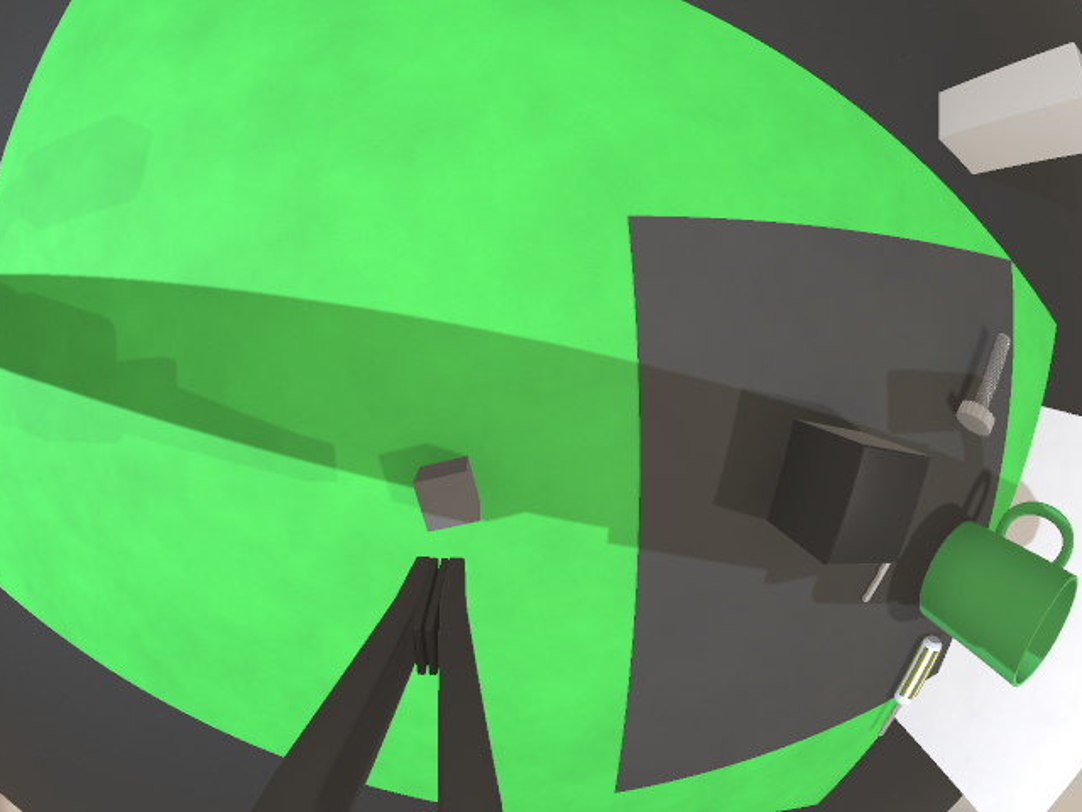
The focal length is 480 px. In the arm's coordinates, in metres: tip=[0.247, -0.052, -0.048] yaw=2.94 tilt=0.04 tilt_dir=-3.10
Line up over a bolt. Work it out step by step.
Bolt: at (978, 408)
Spot straight below the gripper: (450, 519)
Gap right in the picture ≈ 0.319 m
Gap up in the picture ≈ 0.041 m
Picture right, in the arm's axes = (cos(yaw), sin(yaw)) = (cos(2.94), sin(2.94)) = (-0.980, 0.200)
Picture up, in the arm's axes = (-sin(yaw), cos(yaw)) = (-0.200, -0.980)
Move = gap right × picture right + gap up × picture up = 0.319 × (-0.980, 0.200) + 0.041 × (-0.200, -0.980) = (-0.321, 0.024) m
Target = tip + move = (0.247, -0.052) + (-0.321, 0.024) = (-0.074, -0.028) m
Length of the move = √((-0.321)² + 0.024²) = 0.322 m
Lined up already (within 0.02 m)? 0.322 ≥ 0.02, so no
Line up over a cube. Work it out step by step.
Cube: at (447, 494)
Spot straight below the gripper: (450, 519)
Gap right in the picture ≈ -0.001 m
Gap up in the picture ≈ 0.011 m
Picture right, in the arm's axes = (cos(yaw), sin(yaw)) = (cos(2.94), sin(2.94)) = (-0.980, 0.200)
Picture up, in the arm's axes = (-sin(yaw), cos(yaw)) = (-0.200, -0.980)
Move = gap right × picture right + gap up × picture up = -0.001 × (-0.980, 0.200) + 0.011 × (-0.200, -0.980) = (-0.001, -0.011) m
Target = tip + move = (0.247, -0.052) + (-0.001, -0.011) = (0.246, -0.063) m
Length of the move = √((-0.001)² + (-0.011)²) = 0.011 m
Lined up already (within 0.02 m)? 0.011 < 0.02, so yes
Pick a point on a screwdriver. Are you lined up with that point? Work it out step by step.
Screwdriver: at (915, 675)
Spot straight below the gripper: (450, 519)
Gap right in the picture ≈ 0.357 m
Gap up in the picture ≈ -0.180 m
Picture right, in the arm's axes = (cos(yaw), sin(yaw)) = (cos(2.94), sin(2.94)) = (-0.980, 0.200)
Picture up, in the arm's axes = (-sin(yaw), cos(yaw)) = (-0.200, -0.980)
Move = gap right × picture right + gap up × picture up = 0.357 × (-0.980, 0.200) + (-0.180) × (-0.200, -0.980) = (-0.314, 0.248) m
Target = tip + move = (0.247, -0.052) + (-0.314, 0.248) = (-0.067, 0.196) m
Length of the move = √((-0.314)² + 0.248²) = 0.400 m
Lined up (within 0.02 m)? 0.400 ≥ 0.02, so no
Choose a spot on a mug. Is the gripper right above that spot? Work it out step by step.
Mug: at (979, 584)
Spot straight below the gripper: (450, 519)
Gap right in the picture ≈ 0.335 m
Gap up in the picture ≈ -0.071 m
Picture right, in the arm's axes = (cos(yaw), sin(yaw)) = (cos(2.94), sin(2.94)) = (-0.980, 0.200)
Picture up, in the arm's axes = (-sin(yaw), cos(yaw)) = (-0.200, -0.980)
Move = gap right × picture right + gap up × picture up = 0.335 × (-0.980, 0.200) + (-0.071) × (-0.200, -0.980) = (-0.314, 0.137) m
Target = tip + move = (0.247, -0.052) + (-0.314, 0.137) = (-0.067, 0.085) m
Length of the move = √((-0.314)² + 0.137²) = 0.343 m
Lined up (within 0.02 m)? 0.343 ≥ 0.02, so no
